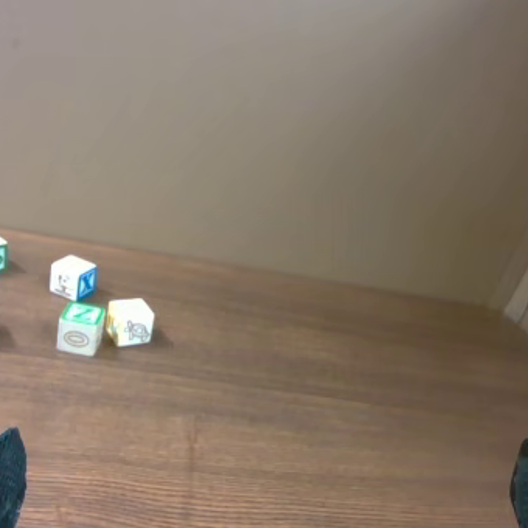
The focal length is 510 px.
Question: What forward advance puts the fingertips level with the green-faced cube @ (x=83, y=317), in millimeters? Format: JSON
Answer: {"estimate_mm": 281}

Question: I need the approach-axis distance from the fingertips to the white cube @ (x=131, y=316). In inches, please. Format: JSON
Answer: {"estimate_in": 11.9}

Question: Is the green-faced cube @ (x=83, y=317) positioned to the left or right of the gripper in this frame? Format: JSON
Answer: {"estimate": "left"}

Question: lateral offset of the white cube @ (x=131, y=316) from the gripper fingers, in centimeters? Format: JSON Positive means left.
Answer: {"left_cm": 12.0}

